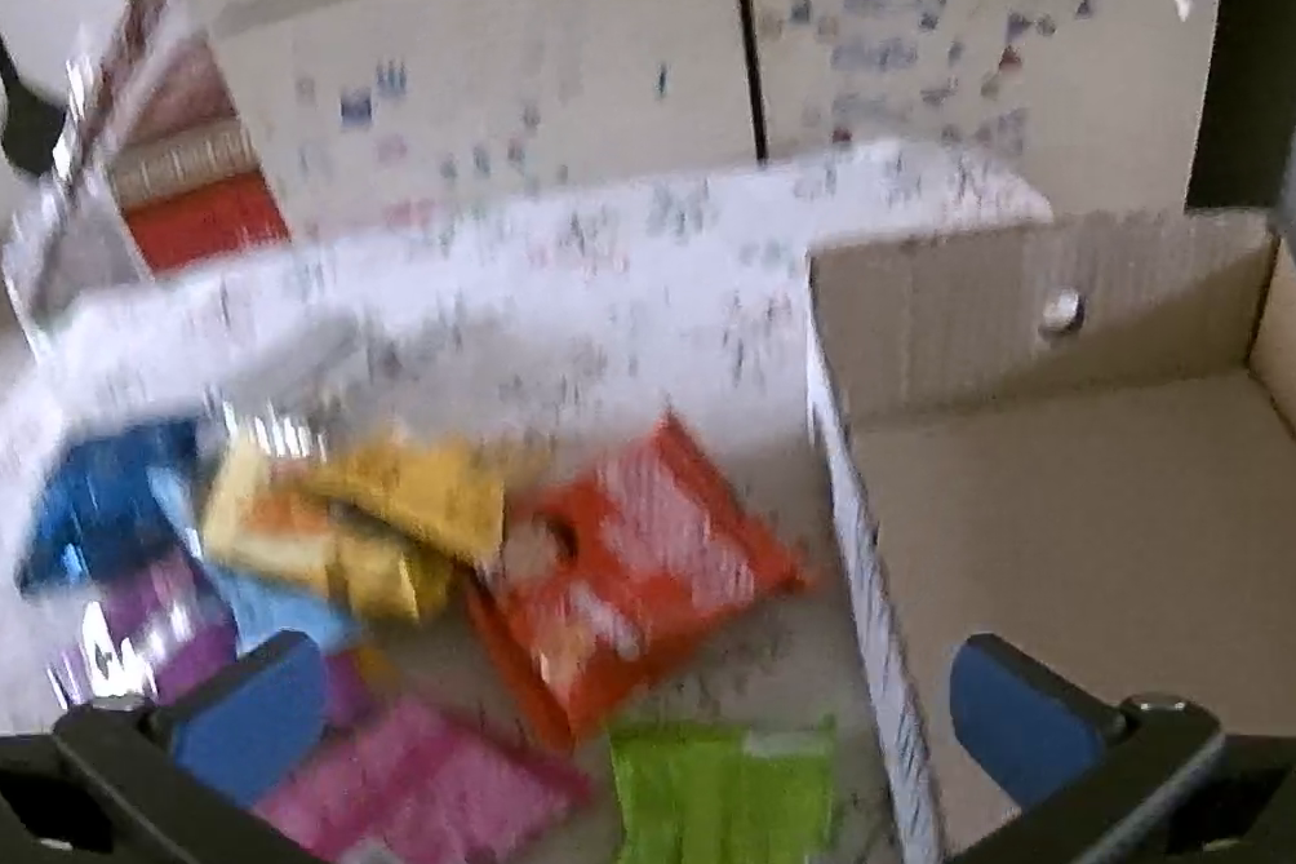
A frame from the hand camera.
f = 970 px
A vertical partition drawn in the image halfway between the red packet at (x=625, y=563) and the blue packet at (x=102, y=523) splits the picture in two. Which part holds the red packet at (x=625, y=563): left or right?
right
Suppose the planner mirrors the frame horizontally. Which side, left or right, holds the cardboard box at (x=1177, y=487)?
left
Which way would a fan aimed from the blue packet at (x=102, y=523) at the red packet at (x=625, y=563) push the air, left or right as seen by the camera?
right
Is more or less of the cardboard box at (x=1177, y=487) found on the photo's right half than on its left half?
more
